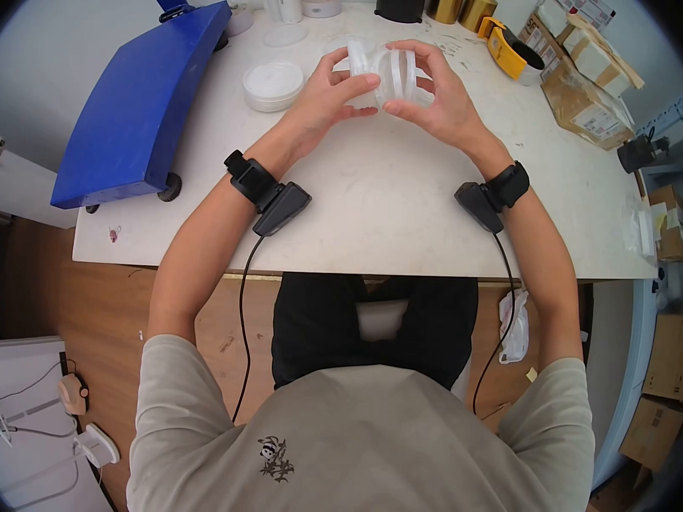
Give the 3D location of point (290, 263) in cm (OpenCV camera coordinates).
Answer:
(-6.1, 0.9, 30.9)

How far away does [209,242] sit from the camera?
25.3 centimetres

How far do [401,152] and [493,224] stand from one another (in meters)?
0.15

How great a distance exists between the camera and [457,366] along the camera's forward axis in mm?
465

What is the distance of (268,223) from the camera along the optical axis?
278 mm

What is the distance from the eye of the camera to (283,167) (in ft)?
0.90

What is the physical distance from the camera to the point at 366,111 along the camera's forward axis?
0.30 meters

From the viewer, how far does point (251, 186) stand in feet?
0.83

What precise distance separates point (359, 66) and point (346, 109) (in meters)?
0.08

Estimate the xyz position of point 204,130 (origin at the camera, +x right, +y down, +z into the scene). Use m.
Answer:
(-0.211, -0.198, 0.335)

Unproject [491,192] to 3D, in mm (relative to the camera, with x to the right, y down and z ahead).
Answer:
(177, -75, 267)

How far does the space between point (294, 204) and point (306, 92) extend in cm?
12.3

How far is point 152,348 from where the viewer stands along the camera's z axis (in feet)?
0.69

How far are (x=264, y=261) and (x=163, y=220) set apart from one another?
18.2cm

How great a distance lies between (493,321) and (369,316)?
69.3cm

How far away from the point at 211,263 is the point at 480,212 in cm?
31.7

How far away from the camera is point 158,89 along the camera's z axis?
0.24 m

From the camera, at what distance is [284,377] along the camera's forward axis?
51.9 cm
